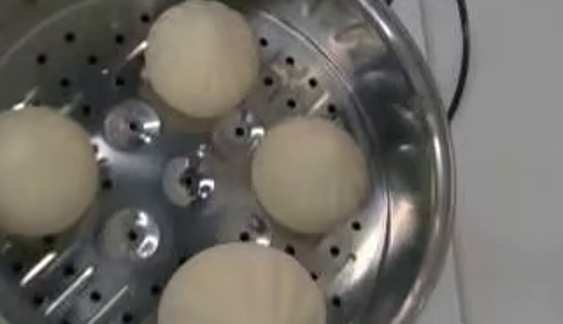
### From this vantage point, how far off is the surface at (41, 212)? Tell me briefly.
In camera coordinates, the surface at (41, 212) has a depth of 0.310 metres.

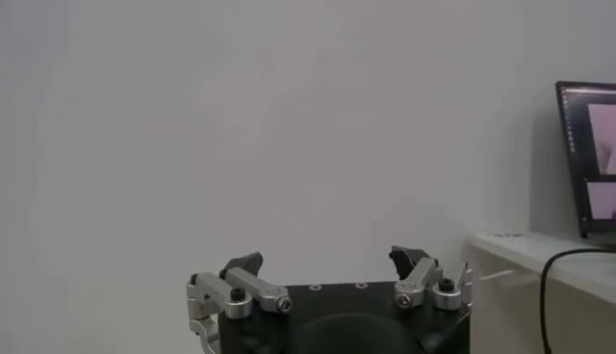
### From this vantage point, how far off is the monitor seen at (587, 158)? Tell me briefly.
In camera coordinates, the monitor seen at (587, 158) has a depth of 0.449 metres.

